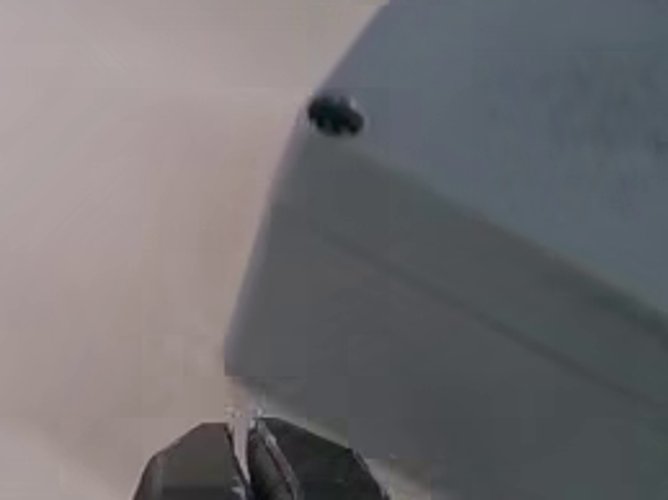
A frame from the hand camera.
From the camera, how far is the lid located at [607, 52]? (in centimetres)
~15.3 centimetres
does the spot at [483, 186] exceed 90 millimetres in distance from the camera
yes
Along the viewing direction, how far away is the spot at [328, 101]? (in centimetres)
~13.2 centimetres
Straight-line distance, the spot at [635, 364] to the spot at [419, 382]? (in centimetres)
~3.0 centimetres
